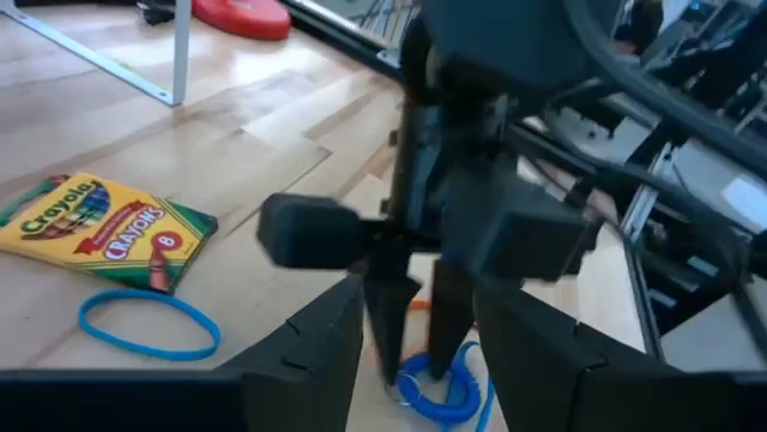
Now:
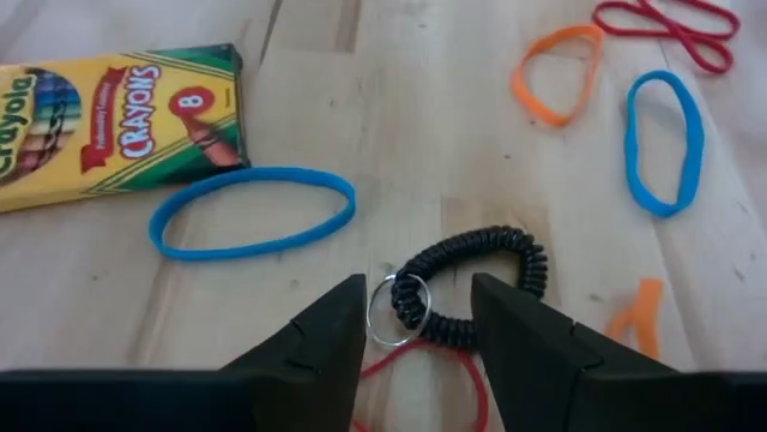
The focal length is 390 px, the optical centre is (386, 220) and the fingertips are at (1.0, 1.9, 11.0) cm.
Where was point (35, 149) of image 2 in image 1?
[60, 227]
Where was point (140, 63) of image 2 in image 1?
[156, 205]
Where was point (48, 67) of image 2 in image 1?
[105, 184]
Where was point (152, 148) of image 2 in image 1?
[124, 257]
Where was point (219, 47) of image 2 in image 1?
[208, 217]
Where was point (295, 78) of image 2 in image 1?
[240, 255]
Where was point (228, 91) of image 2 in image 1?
[192, 245]
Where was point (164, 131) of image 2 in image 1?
[138, 250]
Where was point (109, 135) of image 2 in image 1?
[106, 238]
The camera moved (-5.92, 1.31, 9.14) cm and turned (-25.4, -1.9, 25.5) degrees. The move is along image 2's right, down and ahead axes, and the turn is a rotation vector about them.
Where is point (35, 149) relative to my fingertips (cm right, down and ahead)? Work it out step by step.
Match in image 1: (60, 227)
Lens distortion: too large to triangulate
Depth by eye: about 14.5 cm
Right of the camera: about -13.3 cm
Down from the camera: about -2.7 cm
From the fingertips = (right, down, depth) - fingertips = (-13.3, -2.7, 14.5) - (1.0, 1.9, 11.0) = (-14.3, -4.6, 3.5) cm
Between the fingers? no
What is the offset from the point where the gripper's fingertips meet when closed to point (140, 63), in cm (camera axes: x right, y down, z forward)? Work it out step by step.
Match in image 1: (156, 205)
Lens distortion: too large to triangulate
Depth by eye: about 16.9 cm
Right of the camera: about -10.8 cm
Down from the camera: about -6.9 cm
From the fingertips = (right, down, depth) - fingertips = (-10.8, -6.9, 16.9) - (1.0, 1.9, 11.0) = (-11.8, -8.8, 5.9) cm
Between the fingers? no
